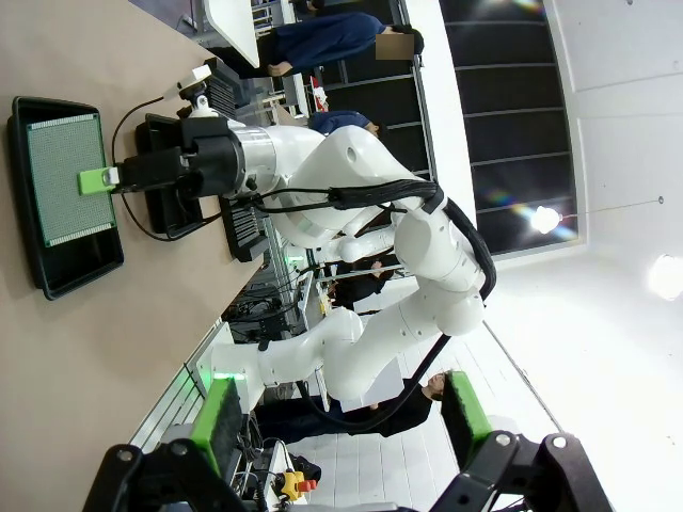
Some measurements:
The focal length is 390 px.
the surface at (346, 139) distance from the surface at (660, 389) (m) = 3.7
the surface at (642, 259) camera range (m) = 3.8
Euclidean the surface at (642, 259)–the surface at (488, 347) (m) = 2.4
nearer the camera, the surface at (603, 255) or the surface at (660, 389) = surface at (660, 389)
